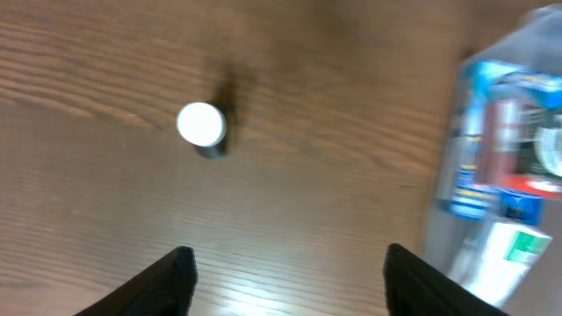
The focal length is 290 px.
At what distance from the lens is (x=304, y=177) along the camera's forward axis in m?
0.318

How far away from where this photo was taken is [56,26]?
296 millimetres

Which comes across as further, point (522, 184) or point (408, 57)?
point (408, 57)

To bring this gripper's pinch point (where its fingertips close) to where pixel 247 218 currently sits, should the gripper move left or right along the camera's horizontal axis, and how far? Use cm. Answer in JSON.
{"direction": "left", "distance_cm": 3.7}

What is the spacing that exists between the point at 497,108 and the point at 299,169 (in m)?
0.206

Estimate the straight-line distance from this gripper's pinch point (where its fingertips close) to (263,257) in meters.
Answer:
0.234

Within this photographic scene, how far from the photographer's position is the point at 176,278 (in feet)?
0.266

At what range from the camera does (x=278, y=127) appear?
31.5 cm

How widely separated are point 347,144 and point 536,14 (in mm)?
271

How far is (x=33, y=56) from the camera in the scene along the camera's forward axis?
0.295 m

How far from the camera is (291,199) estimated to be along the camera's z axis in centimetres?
31.7

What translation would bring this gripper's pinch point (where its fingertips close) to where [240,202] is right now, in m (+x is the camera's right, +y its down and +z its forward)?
(-0.045, 0.014, 0.218)

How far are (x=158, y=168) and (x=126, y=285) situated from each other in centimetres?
25.9

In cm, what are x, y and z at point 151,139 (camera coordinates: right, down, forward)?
(-14.0, -2.1, 30.5)

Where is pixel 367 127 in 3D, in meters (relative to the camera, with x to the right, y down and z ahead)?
(0.096, -0.035, 0.322)

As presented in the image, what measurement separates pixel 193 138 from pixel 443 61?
29.7 centimetres

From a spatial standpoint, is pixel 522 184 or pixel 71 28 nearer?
pixel 522 184

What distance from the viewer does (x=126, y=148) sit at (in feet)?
0.994

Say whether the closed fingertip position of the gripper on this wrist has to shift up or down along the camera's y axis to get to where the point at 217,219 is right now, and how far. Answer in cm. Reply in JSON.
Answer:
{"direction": "down", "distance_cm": 3.3}

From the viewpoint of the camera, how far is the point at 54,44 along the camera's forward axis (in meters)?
0.296

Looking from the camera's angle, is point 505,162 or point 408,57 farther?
point 408,57

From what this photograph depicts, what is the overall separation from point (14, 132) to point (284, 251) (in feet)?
1.022

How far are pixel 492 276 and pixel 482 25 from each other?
0.280 meters

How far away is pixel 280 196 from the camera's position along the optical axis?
1.038ft

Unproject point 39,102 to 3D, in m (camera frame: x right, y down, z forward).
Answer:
(-0.254, -0.059, 0.296)
